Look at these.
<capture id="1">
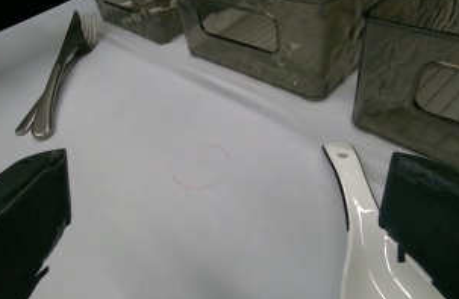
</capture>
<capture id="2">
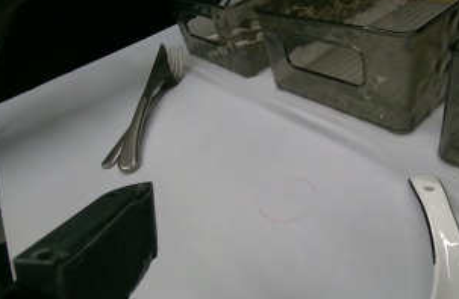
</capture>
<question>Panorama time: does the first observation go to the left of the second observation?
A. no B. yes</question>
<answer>A</answer>
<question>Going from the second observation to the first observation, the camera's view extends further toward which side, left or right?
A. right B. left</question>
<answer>A</answer>
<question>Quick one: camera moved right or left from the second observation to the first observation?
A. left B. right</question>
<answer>B</answer>
